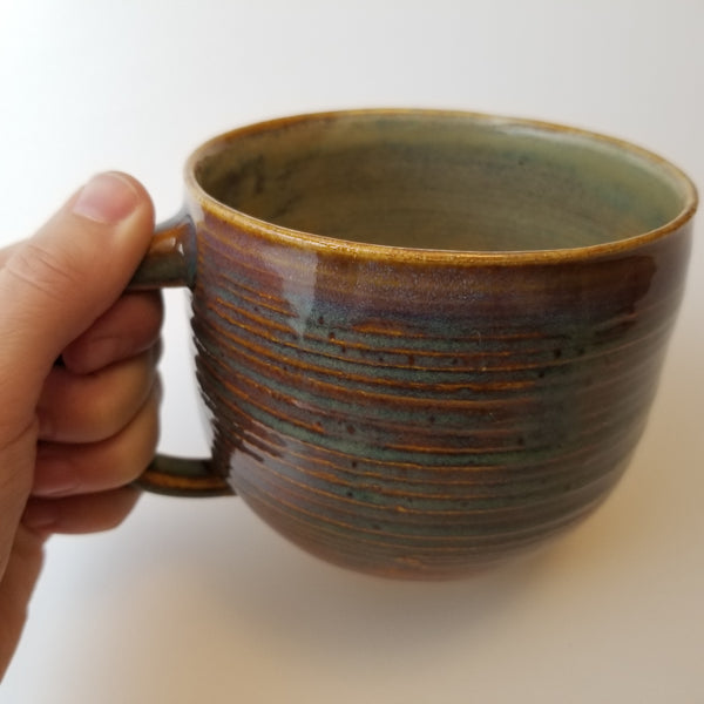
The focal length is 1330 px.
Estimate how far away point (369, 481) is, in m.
0.289
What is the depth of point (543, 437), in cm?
28.4
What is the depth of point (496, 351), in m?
0.271
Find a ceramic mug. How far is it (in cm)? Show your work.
Position in the image: (424, 326)
Opposite edges: (198, 369), (682, 284)
Span in pixels = √((682 - 198)² + (369 - 284)²) = 491 px
Physical span ≈ 10.8 cm
Depth = focal length · physical span / span in pixels = 1330 · 10.8 / 491 = 29.3 cm
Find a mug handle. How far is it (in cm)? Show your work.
Position in the image: (171, 275)
Opposite edges: (167, 221), (183, 495)
Span in pixels = √((183 - 167)² + (495 - 221)²) = 274 px
Physical span ≈ 6.5 cm
Depth = focal length · physical span / span in pixels = 1330 · 6.5 / 274 = 31.6 cm
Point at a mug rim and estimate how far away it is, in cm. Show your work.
Position in the image: (438, 252)
Opposite edges: (188, 182), (695, 207)
Span in pixels = √((695 - 188)² + (207 - 182)²) = 508 px
Physical span ≈ 10.6 cm
Depth = focal length · physical span / span in pixels = 1330 · 10.6 / 508 = 27.8 cm
